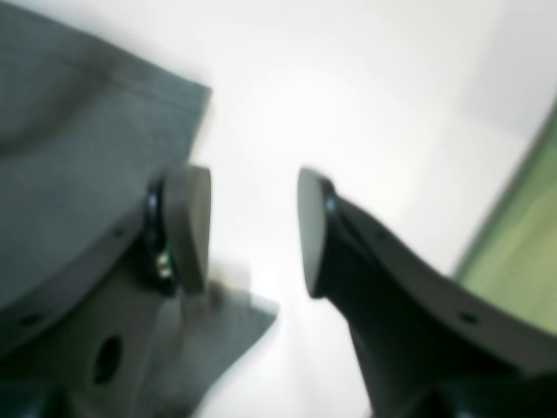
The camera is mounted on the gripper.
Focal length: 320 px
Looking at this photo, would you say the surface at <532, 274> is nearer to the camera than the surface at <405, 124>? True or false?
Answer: False
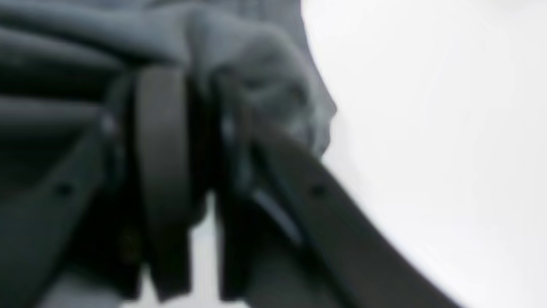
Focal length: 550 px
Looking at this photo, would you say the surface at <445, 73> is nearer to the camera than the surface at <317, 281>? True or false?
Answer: False
